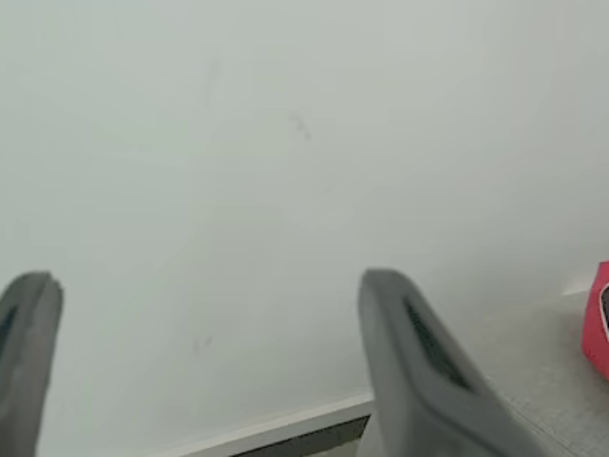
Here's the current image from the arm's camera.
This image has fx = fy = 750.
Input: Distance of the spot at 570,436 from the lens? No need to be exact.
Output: 0.52m
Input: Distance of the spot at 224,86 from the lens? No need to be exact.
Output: 0.63m
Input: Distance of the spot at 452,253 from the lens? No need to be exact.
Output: 0.92m
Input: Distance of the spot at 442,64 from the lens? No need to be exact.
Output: 0.77m
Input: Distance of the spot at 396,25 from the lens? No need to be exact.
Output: 0.71m
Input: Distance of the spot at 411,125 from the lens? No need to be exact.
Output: 0.78m
